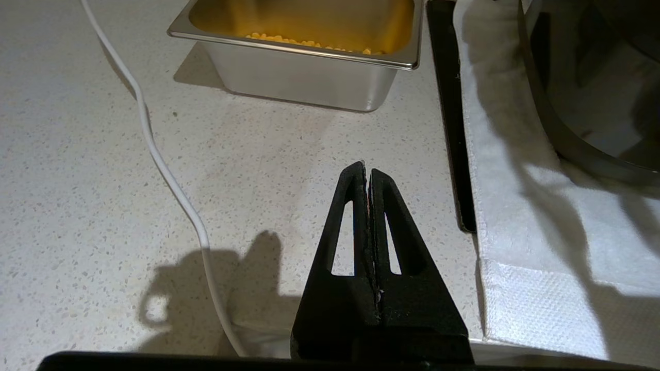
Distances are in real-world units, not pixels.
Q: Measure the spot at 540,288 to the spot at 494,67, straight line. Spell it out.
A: Twenty-seven centimetres.
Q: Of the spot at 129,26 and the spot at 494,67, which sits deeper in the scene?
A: The spot at 129,26.
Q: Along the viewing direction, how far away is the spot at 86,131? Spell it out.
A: Thirty-seven centimetres.
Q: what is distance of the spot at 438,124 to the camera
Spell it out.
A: Thirty-eight centimetres.
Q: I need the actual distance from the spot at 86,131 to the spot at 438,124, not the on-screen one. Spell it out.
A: Forty centimetres.
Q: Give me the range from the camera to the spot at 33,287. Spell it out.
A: Twenty-seven centimetres.
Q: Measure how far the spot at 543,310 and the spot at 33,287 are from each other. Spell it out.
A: Forty-two centimetres.
